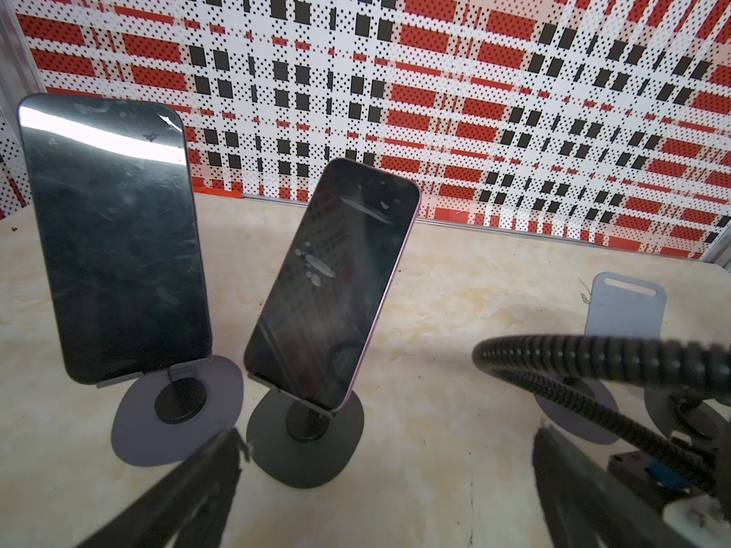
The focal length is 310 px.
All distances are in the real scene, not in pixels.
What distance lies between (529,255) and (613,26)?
31.6cm

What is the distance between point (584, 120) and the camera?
1.571 feet

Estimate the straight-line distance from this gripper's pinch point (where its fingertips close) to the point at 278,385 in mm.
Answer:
115

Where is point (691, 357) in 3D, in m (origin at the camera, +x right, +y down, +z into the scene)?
(0.064, 0.015, 0.057)

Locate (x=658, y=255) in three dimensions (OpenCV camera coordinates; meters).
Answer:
(0.606, -0.037, 0.596)

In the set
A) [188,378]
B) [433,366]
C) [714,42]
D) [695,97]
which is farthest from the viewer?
[695,97]

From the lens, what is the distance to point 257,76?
1.492ft

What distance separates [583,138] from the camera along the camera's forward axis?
495 mm

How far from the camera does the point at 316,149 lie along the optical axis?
51.8 centimetres

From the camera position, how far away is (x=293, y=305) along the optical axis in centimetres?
20.1

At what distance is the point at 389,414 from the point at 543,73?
49.8cm

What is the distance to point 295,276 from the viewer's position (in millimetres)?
204

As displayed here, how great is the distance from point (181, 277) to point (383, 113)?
39.8 centimetres

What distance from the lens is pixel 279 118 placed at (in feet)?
1.605

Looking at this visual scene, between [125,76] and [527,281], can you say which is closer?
[527,281]

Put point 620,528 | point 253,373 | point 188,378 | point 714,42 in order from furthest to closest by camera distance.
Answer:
point 714,42
point 188,378
point 253,373
point 620,528

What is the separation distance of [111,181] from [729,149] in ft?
2.755

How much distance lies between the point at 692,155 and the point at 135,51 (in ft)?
2.904

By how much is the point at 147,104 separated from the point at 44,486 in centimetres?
22.1

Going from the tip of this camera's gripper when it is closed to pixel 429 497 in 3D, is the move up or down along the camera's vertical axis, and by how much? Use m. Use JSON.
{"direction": "down", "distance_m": 0.095}

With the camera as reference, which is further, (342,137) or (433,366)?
(342,137)

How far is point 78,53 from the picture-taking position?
0.436 metres

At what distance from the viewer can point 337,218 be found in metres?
0.207

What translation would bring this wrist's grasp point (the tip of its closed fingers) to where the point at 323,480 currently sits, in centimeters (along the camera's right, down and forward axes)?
(-3.4, 8.2, 12.1)

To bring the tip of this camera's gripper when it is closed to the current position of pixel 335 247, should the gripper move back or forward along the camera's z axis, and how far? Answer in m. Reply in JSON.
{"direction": "forward", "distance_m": 0.109}

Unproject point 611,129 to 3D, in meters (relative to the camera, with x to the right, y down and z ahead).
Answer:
(0.410, -0.225, 0.485)
